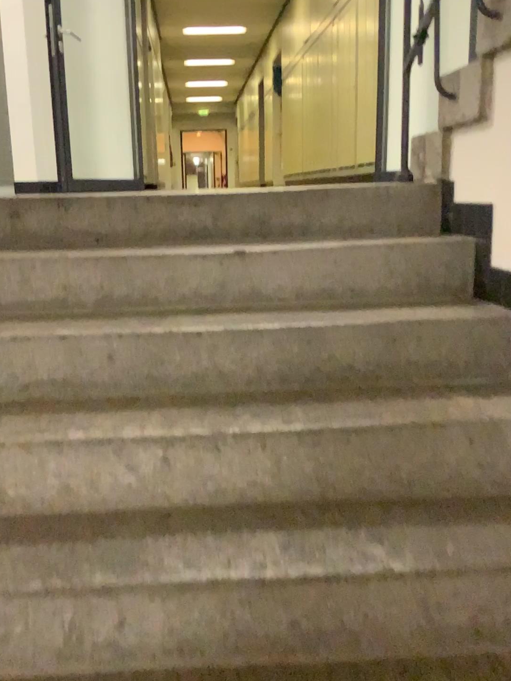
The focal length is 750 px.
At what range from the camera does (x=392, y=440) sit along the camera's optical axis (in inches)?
61.4

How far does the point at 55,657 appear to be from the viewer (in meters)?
1.27

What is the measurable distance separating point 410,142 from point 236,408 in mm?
1261

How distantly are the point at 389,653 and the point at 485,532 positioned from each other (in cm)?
30

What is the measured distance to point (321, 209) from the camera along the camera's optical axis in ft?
7.29

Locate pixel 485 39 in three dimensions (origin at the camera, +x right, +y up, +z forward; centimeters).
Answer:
(55, 72, 184)

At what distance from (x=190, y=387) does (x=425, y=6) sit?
129cm

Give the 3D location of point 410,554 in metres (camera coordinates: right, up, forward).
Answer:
(0.28, -0.39, 1.36)

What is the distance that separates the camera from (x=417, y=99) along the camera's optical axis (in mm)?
2366

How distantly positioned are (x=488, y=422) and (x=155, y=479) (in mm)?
722

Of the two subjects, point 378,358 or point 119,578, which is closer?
point 119,578

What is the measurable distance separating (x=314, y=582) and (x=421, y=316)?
2.54ft

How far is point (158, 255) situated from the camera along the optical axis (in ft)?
6.62

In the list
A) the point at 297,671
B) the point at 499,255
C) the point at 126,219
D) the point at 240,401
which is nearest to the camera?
the point at 297,671

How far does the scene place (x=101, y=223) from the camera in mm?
2177

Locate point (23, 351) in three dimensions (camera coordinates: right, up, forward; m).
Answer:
(-0.56, -0.03, 1.80)

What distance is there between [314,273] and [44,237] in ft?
2.65

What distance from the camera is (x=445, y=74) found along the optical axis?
2095 millimetres

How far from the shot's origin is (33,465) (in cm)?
149

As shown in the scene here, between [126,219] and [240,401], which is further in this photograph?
[126,219]

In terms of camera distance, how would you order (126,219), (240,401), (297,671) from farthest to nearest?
(126,219) → (240,401) → (297,671)

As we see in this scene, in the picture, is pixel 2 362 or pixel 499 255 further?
pixel 499 255

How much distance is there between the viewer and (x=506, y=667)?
1.26m
